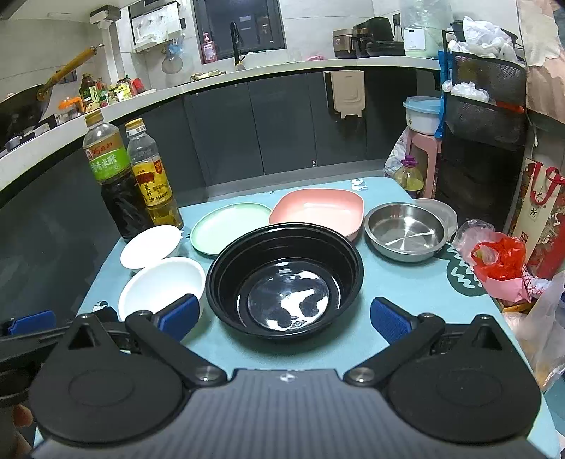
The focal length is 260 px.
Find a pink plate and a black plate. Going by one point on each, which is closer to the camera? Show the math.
Pink plate: pixel (336, 209), depth ≈ 41.4 cm
Black plate: pixel (285, 279), depth ≈ 31.2 cm
Compare the depths: 31.2 < 41.4
Answer: black plate
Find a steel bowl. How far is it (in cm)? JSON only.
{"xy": [405, 231], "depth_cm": 35.3}
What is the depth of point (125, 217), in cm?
40.4
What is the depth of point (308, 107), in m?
1.341
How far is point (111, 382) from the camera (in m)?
0.044
